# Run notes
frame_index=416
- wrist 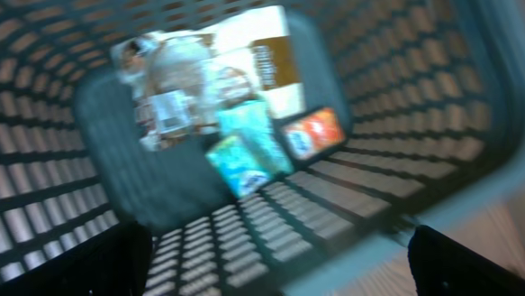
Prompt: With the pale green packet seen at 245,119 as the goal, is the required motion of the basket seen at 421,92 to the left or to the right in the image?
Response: Left

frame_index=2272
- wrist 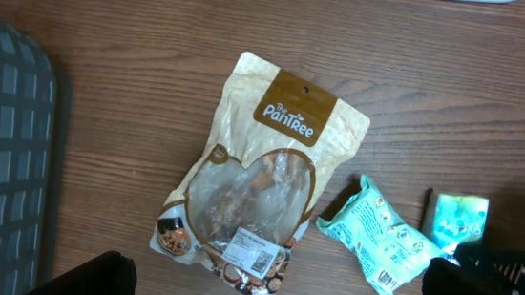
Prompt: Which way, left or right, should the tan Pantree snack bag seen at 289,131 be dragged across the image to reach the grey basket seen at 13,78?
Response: Left

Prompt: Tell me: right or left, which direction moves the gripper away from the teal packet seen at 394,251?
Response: Left

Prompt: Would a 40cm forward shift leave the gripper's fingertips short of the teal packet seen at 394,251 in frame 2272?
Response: No

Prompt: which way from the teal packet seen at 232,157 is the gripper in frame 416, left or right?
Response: Right

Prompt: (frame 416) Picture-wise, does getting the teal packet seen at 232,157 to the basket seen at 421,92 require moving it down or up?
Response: Up

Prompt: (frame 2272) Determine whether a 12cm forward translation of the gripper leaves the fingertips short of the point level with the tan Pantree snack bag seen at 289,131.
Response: Yes

